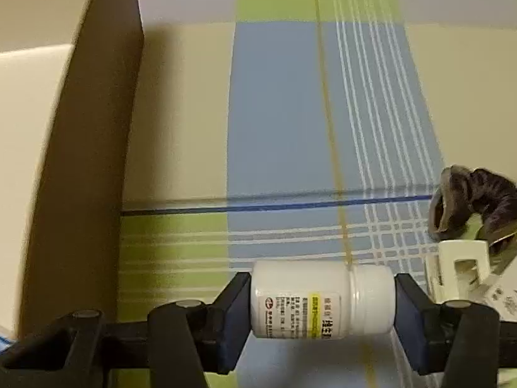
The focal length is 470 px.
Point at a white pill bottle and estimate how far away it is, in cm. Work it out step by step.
Position in the image: (297, 299)
Opposite edges: (322, 261), (322, 338)
Size in the image = 338 − 261 = 77 px
Physical size ≈ 2.4 cm
Depth = focal length × physical size ÷ size in the image = 470 × 2.4 ÷ 77 = 14.6 cm
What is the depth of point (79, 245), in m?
0.179
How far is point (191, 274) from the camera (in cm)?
25.2
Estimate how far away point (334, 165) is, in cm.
30.4
